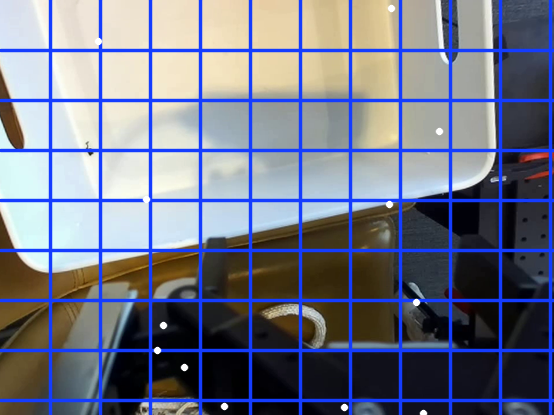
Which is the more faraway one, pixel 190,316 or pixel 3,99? pixel 3,99
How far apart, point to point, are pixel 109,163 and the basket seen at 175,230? 161mm
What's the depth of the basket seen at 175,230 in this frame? 357mm
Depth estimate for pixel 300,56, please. 457mm
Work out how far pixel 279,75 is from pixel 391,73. 125mm
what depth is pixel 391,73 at 472mm
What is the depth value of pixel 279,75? 459mm
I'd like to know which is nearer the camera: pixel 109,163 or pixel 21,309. pixel 21,309
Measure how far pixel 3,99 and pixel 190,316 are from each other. 349mm
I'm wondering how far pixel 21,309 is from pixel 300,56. 374mm
